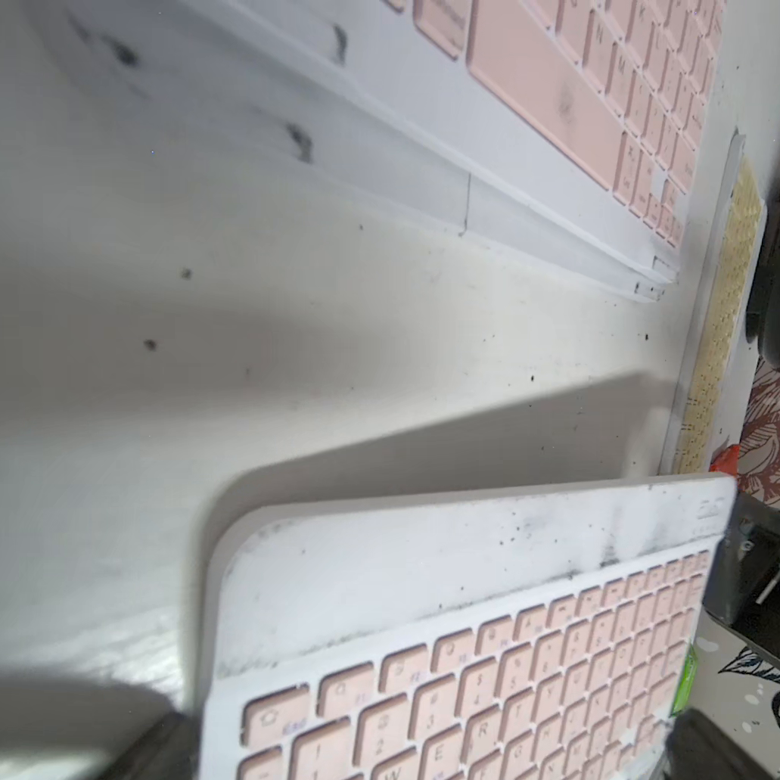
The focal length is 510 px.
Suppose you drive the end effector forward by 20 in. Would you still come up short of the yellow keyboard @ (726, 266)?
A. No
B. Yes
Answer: A. No
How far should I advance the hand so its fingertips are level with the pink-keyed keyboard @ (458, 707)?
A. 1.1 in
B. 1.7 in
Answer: A. 1.1 in
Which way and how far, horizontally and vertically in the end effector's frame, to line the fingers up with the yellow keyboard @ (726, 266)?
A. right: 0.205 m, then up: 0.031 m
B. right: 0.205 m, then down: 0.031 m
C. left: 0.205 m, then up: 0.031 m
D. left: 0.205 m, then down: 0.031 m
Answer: A. right: 0.205 m, then up: 0.031 m
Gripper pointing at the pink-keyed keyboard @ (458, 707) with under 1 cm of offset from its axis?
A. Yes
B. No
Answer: B. No
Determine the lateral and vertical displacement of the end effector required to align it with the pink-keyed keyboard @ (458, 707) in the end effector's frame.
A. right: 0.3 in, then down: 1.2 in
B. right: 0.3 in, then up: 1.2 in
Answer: A. right: 0.3 in, then down: 1.2 in
